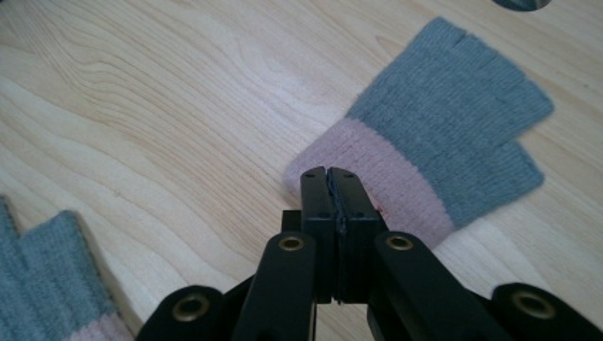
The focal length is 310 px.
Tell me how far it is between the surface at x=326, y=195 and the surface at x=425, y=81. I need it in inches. 5.1 in
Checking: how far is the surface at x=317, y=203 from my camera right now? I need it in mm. 85 mm
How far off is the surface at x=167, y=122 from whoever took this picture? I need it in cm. 18.9 cm
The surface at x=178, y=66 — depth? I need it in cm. 20.2 cm
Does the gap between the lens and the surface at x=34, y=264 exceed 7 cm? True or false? true
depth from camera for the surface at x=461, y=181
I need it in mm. 161 mm
